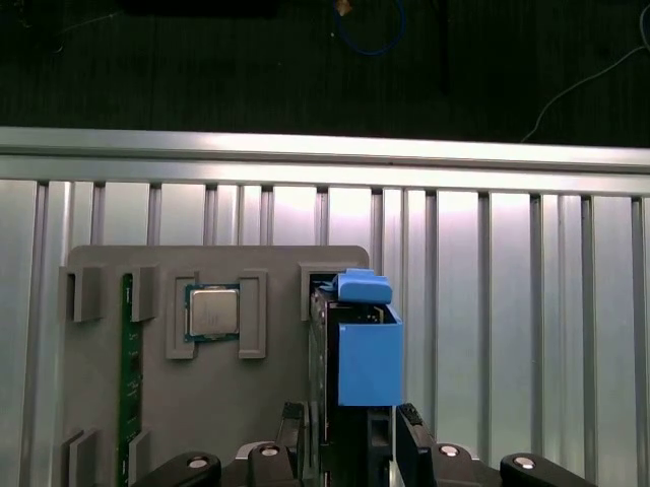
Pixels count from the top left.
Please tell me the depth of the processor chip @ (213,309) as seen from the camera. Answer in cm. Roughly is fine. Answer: It's about 26 cm away.
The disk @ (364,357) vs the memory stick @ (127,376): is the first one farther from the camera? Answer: no
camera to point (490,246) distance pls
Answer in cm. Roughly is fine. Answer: 29 cm or so.
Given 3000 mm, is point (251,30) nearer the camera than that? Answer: yes
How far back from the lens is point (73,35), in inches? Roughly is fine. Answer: Roughly 43 in from the viewpoint.
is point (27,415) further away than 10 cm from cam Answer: yes
